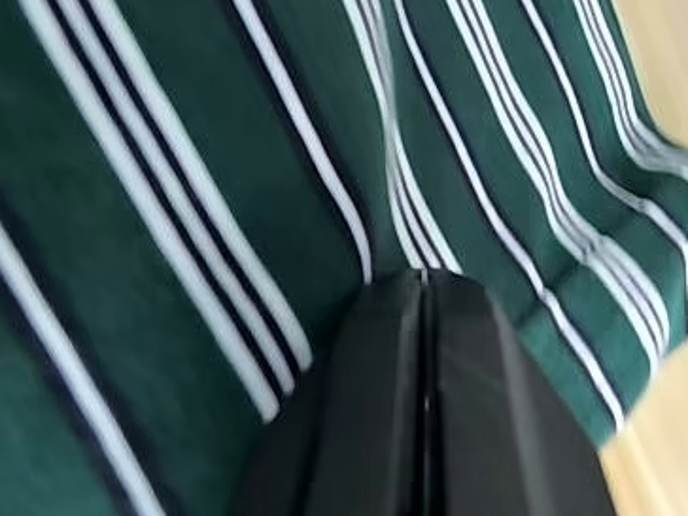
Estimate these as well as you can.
**Question:** Please tell me the depth of the fabric at column 135, row 40 as seen from the camera. (in m) Roughly is fine.
**Answer:** 0.08

**Question:** Checking: how far is the spot at pixel column 127, row 142 from my camera right now (m)? Roughly is fine.
**Answer:** 0.08

**Question:** Pick the nearer of the spot at pixel column 161, row 82 and the spot at pixel column 594, row 259.
**Answer:** spot at pixel column 161, row 82

**Question:** Between the spot at pixel column 97, row 339 and the spot at pixel column 360, row 155, which is at greater depth?
**Answer:** spot at pixel column 360, row 155

**Question:** Check: the spot at pixel column 507, row 348 nearer than 0.034 m to camera? (Y/N)
**Answer:** N

